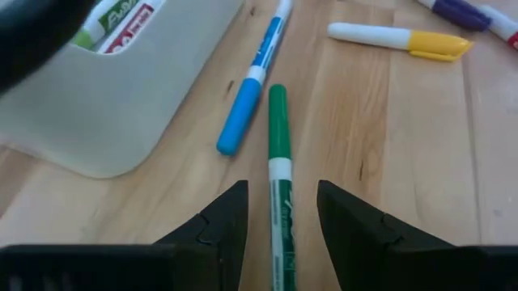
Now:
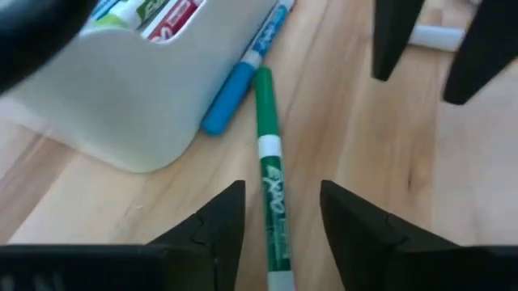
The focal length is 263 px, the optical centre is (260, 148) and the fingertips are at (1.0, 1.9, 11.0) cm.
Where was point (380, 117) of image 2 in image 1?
[334, 114]
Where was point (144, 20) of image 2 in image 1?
[107, 30]
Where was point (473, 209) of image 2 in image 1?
[418, 195]
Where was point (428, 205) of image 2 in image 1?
[377, 192]
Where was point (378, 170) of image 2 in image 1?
[333, 163]
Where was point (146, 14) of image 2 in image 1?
[110, 25]
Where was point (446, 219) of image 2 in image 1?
[394, 203]
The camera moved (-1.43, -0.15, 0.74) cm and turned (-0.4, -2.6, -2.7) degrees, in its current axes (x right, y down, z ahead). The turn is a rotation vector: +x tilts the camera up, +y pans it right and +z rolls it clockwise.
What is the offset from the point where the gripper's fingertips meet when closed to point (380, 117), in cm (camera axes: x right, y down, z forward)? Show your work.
Match in image 1: (334, 114)
Lens distortion: small
Corrected for the turn = (334, 114) rotated by (0.4, 2.6, 2.7) degrees = (349, 116)
Parallax in x = 349 − 380 = -31 px
Pixels from centre = 349 − 260 = 89 px
Depth = (focal length × move right − pixels from centre × move ahead) / parallax = (263 × (-1.43) − 89 × 0.74) / (-31) = (-376.09 − 65.86) / (-31) = -441.95 / (-31) = 14.3 cm
Right of the camera = (x − centre x) × depth / focal length = (380 − 260) × 14.3 / 263 = 6.5 cm
Down from the camera = (y − centre y) × depth / focal length = (117 − 148) × 14.3 / 263 = -1.7 cm
Offset = (right, down, depth) − fingertips = (6.5, -1.7, 14.3) − (1.0, 1.9, 11.0) = (5.5, -3.6, 3.3) cm
Between the fingers? no
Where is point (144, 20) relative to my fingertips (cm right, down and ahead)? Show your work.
Match in image 1: (107, 30)
Lens distortion: small
Corrected for the turn = (107, 30) rotated by (0.4, 2.6, 2.7) degrees = (128, 24)
Parallax in x = 128 − 144 = -16 px
Pixels from centre = 128 − 260 = -132 px
Depth = (focal length × move right − pixels from centre × move ahead) / parallax = (263 × (-1.43) − (-132) × 0.74) / (-16) = (-376.09 − (-97.68)) / (-16) = -278.41 / (-16) = 17.4 cm
Right of the camera ≈ -7.8 cm
Down from the camera ≈ -8.6 cm
Offset = (right, down, depth) − fingertips = (-7.8, -8.6, 17.4) − (1.0, 1.9, 11.0) = (-8.8, -10.5, 6.4) cm
Between the fingers? no
